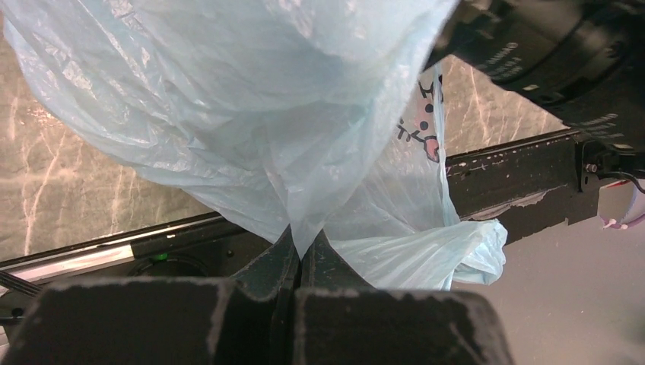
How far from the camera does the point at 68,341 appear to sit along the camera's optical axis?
0.030 metres

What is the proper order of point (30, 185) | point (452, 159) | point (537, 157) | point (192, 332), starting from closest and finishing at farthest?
point (192, 332) → point (30, 185) → point (452, 159) → point (537, 157)

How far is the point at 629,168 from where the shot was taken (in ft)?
1.454

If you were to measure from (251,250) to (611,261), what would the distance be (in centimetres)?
56.9

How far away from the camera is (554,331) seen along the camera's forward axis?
1.576ft

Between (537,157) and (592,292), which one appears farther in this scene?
(592,292)

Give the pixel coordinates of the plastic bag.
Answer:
[228, 114]

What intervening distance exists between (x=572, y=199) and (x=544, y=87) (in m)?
0.399

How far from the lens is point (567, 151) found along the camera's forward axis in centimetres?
42.8

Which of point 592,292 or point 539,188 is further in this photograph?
point 592,292

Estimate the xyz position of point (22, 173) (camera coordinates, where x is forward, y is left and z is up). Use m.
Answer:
(0.215, 0.198, 0.007)

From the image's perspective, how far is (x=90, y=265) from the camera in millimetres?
234

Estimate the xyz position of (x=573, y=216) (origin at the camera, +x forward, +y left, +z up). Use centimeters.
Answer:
(45.2, -35.2, -4.4)

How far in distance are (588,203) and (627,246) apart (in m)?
0.147

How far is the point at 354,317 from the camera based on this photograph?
0.032 metres

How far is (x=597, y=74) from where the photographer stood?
0.128 metres

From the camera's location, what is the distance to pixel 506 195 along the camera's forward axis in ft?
1.294

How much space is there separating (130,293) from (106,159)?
24.1cm
